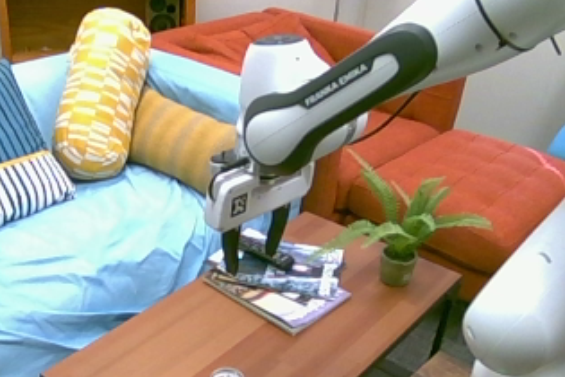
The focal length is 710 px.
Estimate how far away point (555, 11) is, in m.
0.659
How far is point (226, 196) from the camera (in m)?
0.978
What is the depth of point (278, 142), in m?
0.831
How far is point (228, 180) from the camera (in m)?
0.981
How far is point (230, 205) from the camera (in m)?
0.992
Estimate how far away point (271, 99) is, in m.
0.832
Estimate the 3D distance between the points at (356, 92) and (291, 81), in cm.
16.8
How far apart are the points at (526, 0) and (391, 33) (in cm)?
12.3
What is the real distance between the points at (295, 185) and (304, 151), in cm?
24.9
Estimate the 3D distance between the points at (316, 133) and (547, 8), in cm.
25.1
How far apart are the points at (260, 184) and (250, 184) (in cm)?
2.8
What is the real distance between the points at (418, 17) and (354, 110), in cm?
10.9
